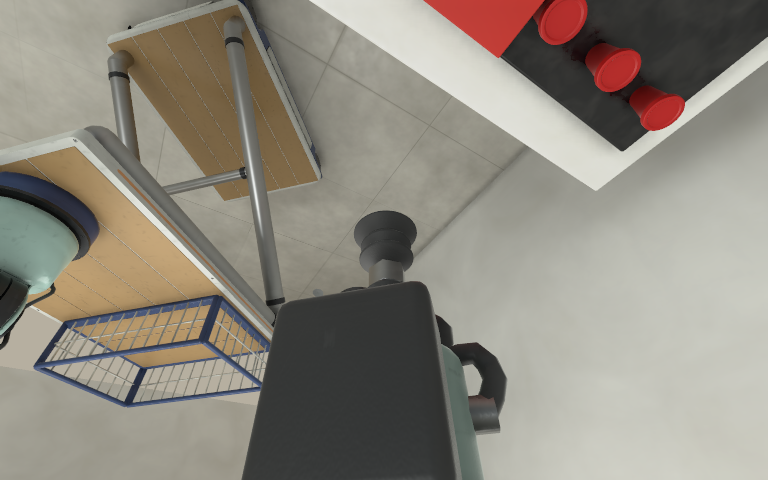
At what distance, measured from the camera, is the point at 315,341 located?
0.062 m

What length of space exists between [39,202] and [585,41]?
2.824 ft

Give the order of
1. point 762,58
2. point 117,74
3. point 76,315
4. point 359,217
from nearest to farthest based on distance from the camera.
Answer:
1. point 762,58
2. point 76,315
3. point 117,74
4. point 359,217

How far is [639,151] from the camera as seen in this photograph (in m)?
0.677

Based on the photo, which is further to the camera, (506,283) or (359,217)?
(359,217)

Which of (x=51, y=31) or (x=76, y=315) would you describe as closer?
(x=76, y=315)

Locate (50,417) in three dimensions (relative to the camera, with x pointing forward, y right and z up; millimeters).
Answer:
(3107, -3029, -1612)

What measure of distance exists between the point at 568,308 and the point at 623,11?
3.043 feet

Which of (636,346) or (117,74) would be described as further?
(117,74)

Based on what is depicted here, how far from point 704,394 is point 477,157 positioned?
1194 millimetres

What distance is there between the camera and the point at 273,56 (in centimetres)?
124.3

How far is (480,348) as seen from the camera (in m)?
0.093

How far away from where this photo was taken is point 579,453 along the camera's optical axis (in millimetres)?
981

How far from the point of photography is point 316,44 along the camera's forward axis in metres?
1.289

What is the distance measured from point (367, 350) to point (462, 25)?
0.476 meters

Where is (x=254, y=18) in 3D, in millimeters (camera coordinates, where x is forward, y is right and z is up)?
(1188, -450, 769)

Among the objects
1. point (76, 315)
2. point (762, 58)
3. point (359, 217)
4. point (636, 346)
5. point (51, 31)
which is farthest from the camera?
point (359, 217)

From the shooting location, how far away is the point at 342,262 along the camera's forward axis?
2.213m

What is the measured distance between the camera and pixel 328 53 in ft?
4.307

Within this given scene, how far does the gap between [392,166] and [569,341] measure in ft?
3.490

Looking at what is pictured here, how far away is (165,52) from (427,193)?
1.240m

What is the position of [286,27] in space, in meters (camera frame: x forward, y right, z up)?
(1.246, -0.355, 0.774)

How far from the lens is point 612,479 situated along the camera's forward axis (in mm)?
893
